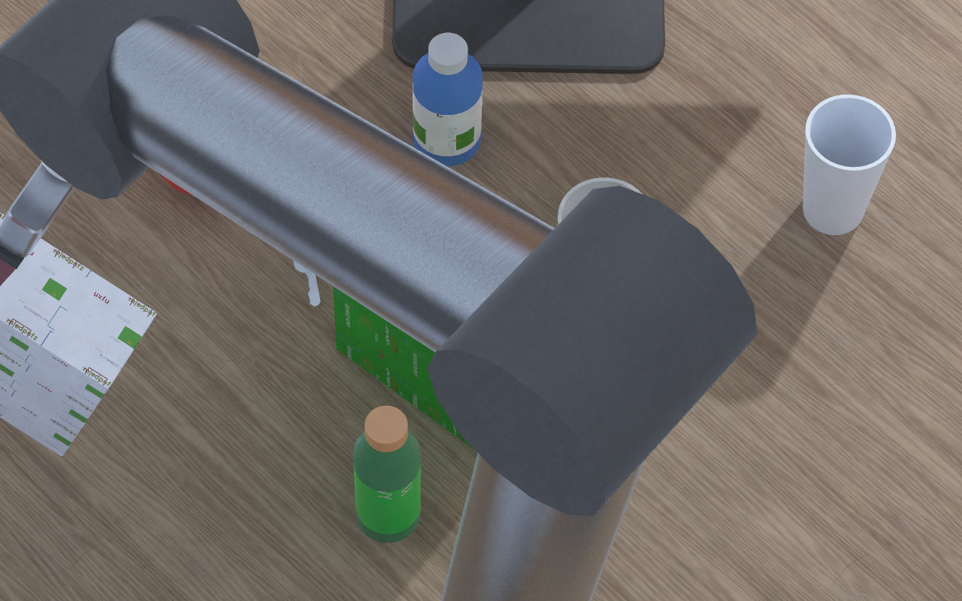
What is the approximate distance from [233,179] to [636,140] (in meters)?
0.83

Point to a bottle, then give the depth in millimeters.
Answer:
(447, 101), 2293 millimeters

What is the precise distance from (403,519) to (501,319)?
31.35 inches

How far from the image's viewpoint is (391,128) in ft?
7.83

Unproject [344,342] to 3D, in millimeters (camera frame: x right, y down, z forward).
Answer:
(-103, 32, 2266)

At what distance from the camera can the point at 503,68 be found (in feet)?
7.91

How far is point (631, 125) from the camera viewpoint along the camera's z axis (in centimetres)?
239.3

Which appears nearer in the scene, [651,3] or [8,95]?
[8,95]

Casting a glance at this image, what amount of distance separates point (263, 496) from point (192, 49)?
62.9 centimetres

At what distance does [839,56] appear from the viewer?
7.968 feet

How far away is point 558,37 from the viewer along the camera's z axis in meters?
2.42

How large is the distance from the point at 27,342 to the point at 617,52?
26.06 inches

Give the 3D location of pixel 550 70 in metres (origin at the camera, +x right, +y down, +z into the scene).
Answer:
(0.056, -0.185, 2.411)

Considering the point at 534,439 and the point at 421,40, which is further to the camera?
the point at 421,40

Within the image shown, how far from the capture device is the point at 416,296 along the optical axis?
4.861ft

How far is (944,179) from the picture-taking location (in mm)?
2373

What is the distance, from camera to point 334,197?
1.53 m

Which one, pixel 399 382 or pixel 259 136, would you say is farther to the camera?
pixel 399 382
